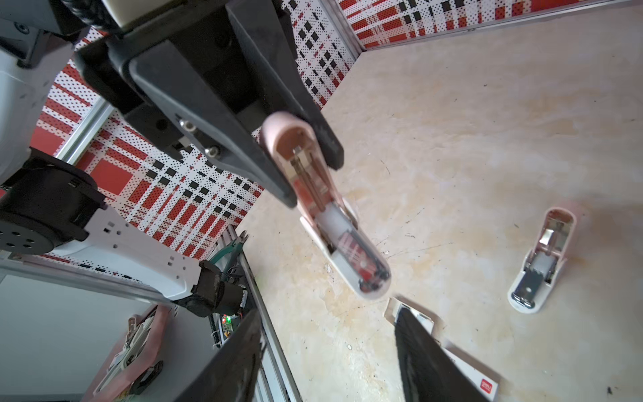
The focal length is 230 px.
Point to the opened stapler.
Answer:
[341,244]

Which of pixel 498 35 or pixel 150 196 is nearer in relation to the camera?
pixel 498 35

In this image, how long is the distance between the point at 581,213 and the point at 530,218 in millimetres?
43

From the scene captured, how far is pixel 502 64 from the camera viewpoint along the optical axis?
396 millimetres

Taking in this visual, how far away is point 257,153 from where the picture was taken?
0.091 metres

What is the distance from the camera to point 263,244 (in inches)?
23.59

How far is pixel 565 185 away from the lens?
26.4 cm

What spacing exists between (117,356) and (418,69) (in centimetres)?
108.9

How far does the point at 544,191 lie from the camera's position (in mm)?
274

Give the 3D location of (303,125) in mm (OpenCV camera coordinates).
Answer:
(-9, -28, 94)

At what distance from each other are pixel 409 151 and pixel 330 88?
20.05 inches

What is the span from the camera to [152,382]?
612 mm

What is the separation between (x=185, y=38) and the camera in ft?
0.322

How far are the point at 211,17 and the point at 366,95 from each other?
579 mm

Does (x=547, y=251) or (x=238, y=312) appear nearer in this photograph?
(x=547, y=251)

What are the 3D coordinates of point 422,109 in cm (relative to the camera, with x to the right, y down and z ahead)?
(20.0, -17.0, 46.7)

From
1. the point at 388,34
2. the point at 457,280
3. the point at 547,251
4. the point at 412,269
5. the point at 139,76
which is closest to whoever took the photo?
the point at 139,76

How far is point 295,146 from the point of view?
0.096 meters
